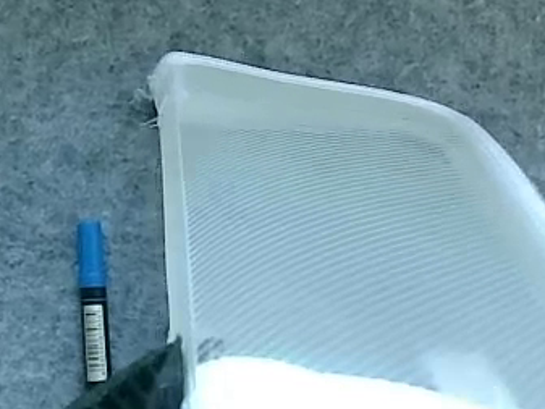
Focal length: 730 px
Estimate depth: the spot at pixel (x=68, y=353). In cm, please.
27.0 cm
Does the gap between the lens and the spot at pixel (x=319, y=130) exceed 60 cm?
No
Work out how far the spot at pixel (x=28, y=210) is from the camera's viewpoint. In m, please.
0.279 m
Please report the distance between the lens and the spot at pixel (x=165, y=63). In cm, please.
28.9 cm
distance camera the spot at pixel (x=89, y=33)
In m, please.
0.294 m
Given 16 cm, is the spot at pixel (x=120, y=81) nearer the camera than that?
No
